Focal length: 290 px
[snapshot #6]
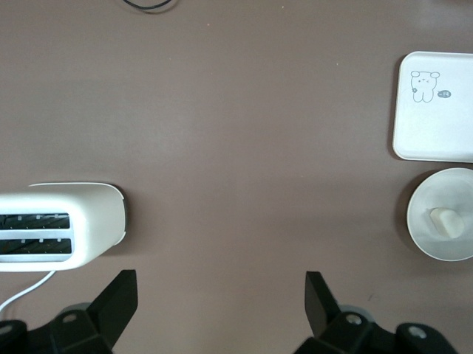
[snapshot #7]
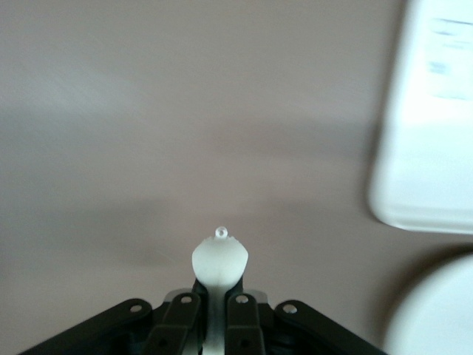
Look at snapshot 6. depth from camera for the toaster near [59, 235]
It's about 46.8cm away.
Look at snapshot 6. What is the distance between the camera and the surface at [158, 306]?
The surface at [158, 306] sits about 63.4cm away.
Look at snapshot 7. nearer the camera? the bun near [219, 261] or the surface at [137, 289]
The bun near [219, 261] is closer to the camera.
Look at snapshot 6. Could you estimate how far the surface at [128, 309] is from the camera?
About 14.1cm from the camera.
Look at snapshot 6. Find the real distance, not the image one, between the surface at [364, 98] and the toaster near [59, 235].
Close to 63.1cm.
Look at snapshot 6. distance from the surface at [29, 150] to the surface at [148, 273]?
36.4cm
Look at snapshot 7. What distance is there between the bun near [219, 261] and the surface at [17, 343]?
Close to 27.2cm.
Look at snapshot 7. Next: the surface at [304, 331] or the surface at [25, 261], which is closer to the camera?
Going with the surface at [304, 331].
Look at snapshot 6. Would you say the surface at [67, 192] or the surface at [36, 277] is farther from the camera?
The surface at [36, 277] sits farther back.
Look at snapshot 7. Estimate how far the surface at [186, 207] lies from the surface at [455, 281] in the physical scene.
Around 28.6cm.
